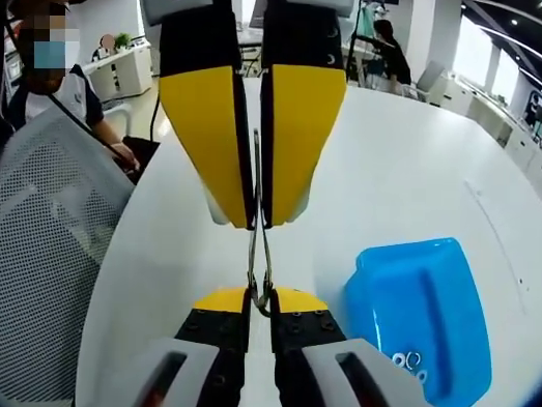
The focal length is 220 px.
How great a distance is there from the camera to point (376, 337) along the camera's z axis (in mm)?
113

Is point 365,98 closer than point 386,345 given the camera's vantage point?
No

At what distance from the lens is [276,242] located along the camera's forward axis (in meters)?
0.215

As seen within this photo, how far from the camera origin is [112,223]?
0.742 feet

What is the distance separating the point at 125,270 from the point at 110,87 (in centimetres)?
382.6

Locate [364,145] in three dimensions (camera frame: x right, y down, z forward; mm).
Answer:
(164, -99, 350)

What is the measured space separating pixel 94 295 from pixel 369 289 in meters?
0.243

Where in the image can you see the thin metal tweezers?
(258, 248)

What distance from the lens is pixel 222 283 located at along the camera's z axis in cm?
18.3

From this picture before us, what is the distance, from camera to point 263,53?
0.049 meters

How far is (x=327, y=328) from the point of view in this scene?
2.75 inches

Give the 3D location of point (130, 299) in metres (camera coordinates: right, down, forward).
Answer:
(-0.128, 0.092, 0.158)

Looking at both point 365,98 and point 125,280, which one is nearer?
point 125,280

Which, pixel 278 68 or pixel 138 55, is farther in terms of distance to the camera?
pixel 138 55

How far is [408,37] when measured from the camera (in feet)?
8.433

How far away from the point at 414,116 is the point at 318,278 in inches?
22.08

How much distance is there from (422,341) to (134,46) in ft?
14.719

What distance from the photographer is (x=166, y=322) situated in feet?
0.497
